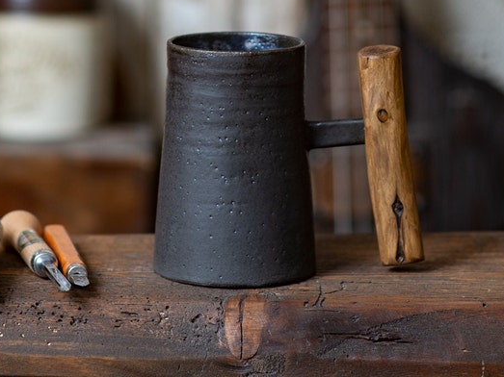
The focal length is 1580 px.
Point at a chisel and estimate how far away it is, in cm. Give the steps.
Position in the image: (32, 246)
Edges: (8, 213), (65, 289)
Apparent span = sqrt((65 - 8)**2 + (289 - 213)**2) = 95 px
Real span ~ 5.8 cm
Depth = focal length * real span / apparent span = 1580 * 5.8 / 95 = 96.5 cm
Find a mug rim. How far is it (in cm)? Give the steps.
Position in the image: (226, 35)
Edges: (168, 42), (304, 42)
Apparent span = 304 - 168 = 136 px
Real span ~ 8.3 cm
Depth = focal length * real span / apparent span = 1580 * 8.3 / 136 = 96.4 cm
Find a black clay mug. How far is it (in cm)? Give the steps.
Position in the image: (239, 163)
Edges: (233, 286), (243, 34)
Apparent span = sqrt((243 - 233)**2 + (286 - 34)**2) = 252 px
Real span ~ 14.8 cm
Depth = focal length * real span / apparent span = 1580 * 14.8 / 252 = 92.8 cm
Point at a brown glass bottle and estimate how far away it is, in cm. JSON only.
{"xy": [40, 35], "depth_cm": 155.7}
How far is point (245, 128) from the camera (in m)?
0.92
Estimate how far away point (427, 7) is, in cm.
163.1
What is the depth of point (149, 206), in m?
1.55
